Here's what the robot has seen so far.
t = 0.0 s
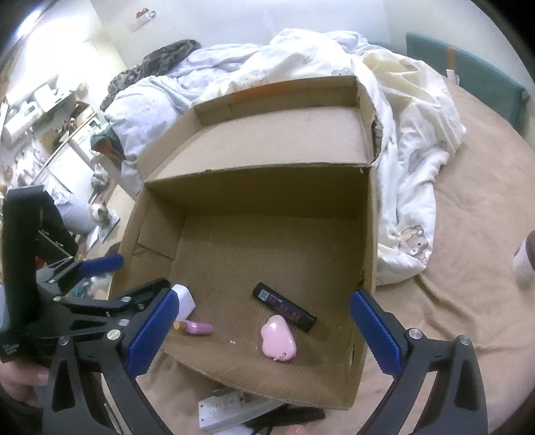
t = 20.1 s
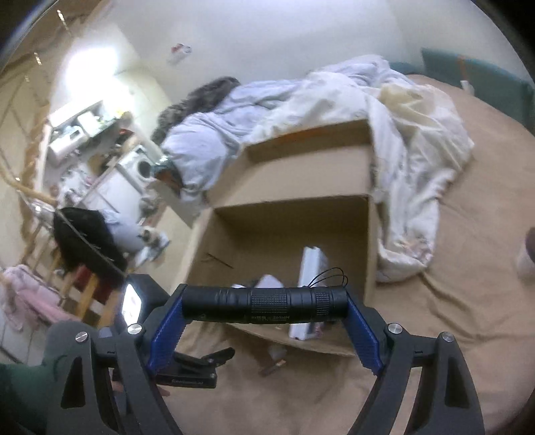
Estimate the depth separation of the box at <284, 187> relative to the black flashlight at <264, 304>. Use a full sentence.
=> Relative to the camera, the box at <284, 187> is deeper than the black flashlight at <264, 304> by 21.6 cm.
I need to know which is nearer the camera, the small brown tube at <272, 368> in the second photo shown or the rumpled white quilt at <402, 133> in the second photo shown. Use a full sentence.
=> Between the small brown tube at <272, 368> in the second photo shown and the rumpled white quilt at <402, 133> in the second photo shown, the one more in the foreground is the small brown tube.
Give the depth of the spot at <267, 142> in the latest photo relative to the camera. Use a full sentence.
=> The camera's distance to the spot at <267, 142> in the latest photo comes out to 42.9 cm.
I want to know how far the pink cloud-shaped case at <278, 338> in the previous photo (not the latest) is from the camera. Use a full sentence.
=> The camera's distance to the pink cloud-shaped case at <278, 338> in the previous photo (not the latest) comes out to 19.4 cm.
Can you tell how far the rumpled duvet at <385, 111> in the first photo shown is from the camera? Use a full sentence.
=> The camera's distance to the rumpled duvet at <385, 111> in the first photo shown comes out to 24.0 cm.
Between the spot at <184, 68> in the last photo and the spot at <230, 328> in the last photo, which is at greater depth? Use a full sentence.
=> Out of the spot at <184, 68> in the last photo and the spot at <230, 328> in the last photo, the one further from the camera is the spot at <184, 68> in the last photo.
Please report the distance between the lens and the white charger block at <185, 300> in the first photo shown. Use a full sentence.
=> The white charger block at <185, 300> in the first photo shown appears at a camera distance of 24.1 cm.
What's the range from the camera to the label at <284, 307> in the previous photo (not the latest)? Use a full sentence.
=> The camera's distance to the label at <284, 307> in the previous photo (not the latest) comes out to 21.5 cm.
